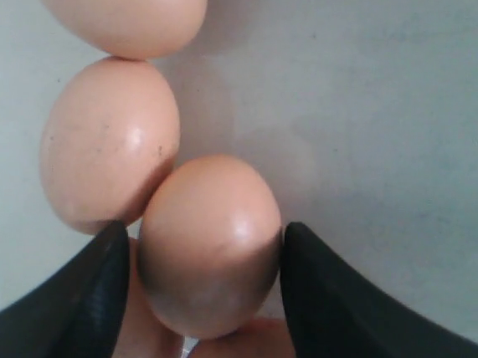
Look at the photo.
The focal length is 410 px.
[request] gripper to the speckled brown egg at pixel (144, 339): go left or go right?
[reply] left
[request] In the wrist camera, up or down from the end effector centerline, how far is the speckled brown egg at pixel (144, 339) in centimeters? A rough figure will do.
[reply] down 2 centimeters
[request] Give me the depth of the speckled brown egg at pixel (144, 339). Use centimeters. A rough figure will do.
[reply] 12 centimeters
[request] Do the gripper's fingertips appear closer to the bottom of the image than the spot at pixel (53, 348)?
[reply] no
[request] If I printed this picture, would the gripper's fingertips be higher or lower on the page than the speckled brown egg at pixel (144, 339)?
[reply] higher
